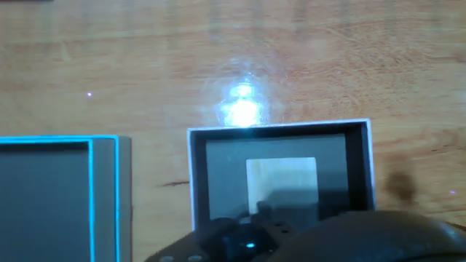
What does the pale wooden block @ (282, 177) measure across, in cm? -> around 5.1 cm
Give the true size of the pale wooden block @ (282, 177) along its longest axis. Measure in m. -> around 0.076 m
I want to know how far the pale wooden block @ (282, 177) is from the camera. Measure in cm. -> around 36.2 cm
